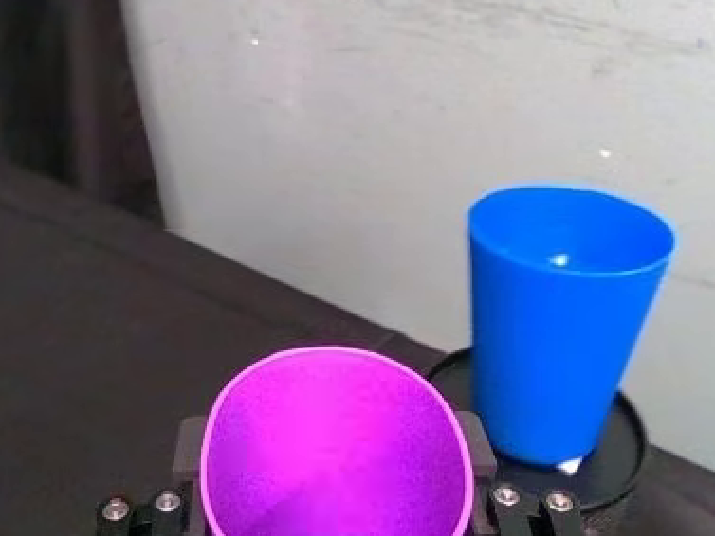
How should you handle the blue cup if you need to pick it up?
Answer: Grip it gently by its sides and lift it straight up, keeping it upright.
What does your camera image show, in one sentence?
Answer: A bright pink-purple cup is between the gripper's fingers, with a blue cup standing on a round black base behind it to the right.
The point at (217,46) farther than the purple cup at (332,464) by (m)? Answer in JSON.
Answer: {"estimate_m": 0.696}
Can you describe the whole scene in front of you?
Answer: A pink-purple cup sits between the gripper's jaws at the bottom of the view, and a blue cup stands on a round black base to the right. The surface below is dark, and a pale, scuffed wall or panel rises behind it. The upper left corner is dark.
